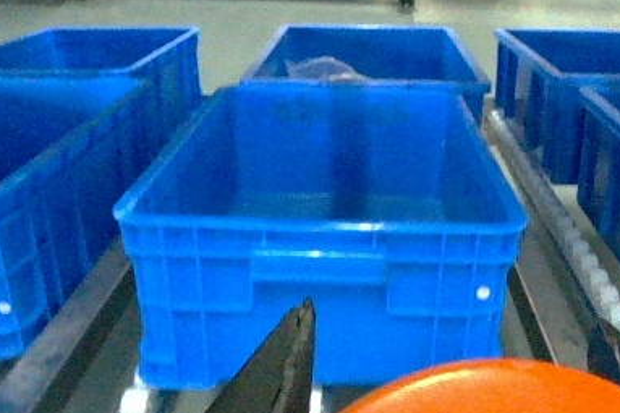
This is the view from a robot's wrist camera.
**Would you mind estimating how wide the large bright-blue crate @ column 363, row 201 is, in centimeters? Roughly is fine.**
Roughly 30 cm.

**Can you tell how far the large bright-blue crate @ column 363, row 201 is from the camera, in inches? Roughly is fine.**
Somewhere near 36 in.

